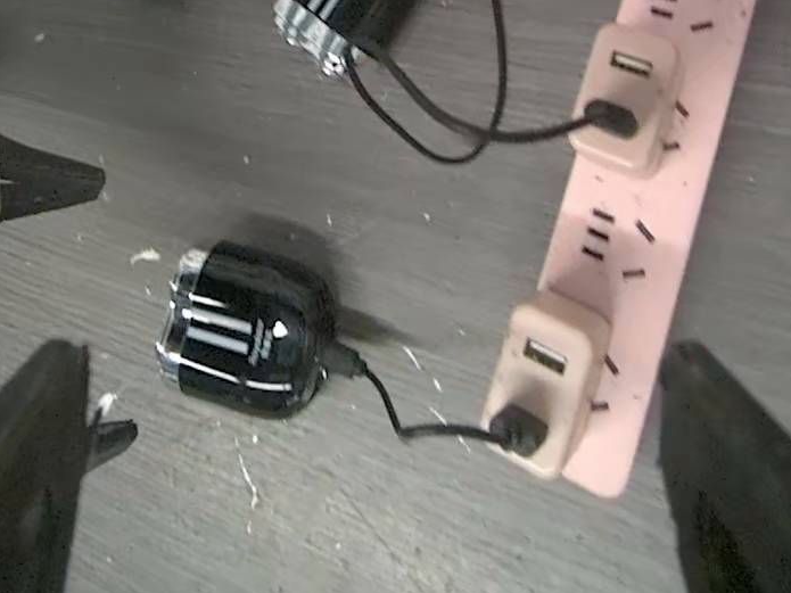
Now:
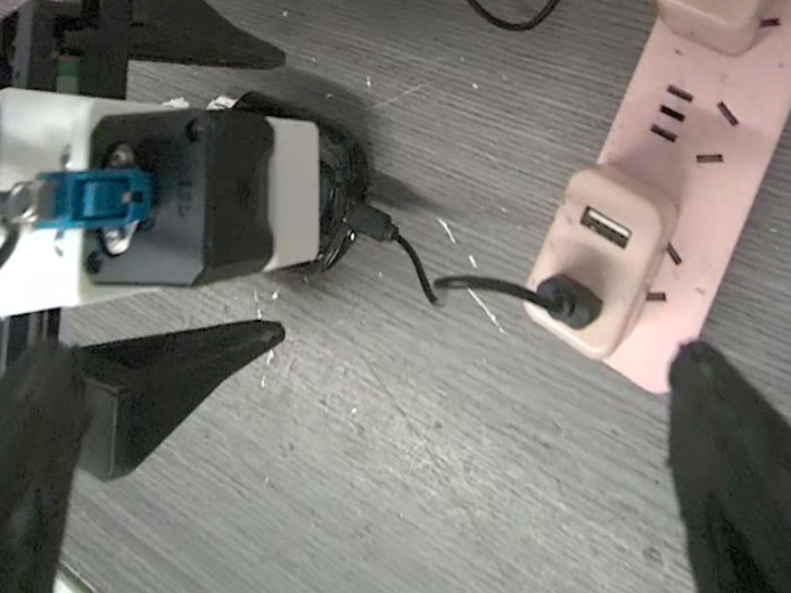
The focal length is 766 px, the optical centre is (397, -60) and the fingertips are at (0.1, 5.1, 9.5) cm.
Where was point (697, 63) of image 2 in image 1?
[614, 187]
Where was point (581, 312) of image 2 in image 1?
[528, 441]
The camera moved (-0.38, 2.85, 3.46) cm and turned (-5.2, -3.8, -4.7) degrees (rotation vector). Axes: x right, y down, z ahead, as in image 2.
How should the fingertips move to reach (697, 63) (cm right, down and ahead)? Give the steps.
In image 1: (614, 187)
Lens distortion: small, but non-square pixels can throw off triangulation
Estimated depth ≈ 23.8 cm
Right of the camera ≈ 9.4 cm
Down from the camera ≈ 3.6 cm
From the fingertips = (right, down, depth) - fingertips = (9.4, 3.6, 23.8) - (0.1, 5.1, 9.5) = (9.3, -1.5, 14.3) cm
Between the fingers? no
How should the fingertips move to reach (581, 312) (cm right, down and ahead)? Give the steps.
In image 1: (528, 441)
Lens distortion: small, but non-square pixels can throw off triangulation
Estimated depth ≈ 18.3 cm
Right of the camera ≈ 4.4 cm
Down from the camera ≈ 8.3 cm
From the fingertips = (right, down, depth) - fingertips = (4.4, 8.3, 18.3) - (0.1, 5.1, 9.5) = (4.3, 3.2, 8.8) cm
Between the fingers? no
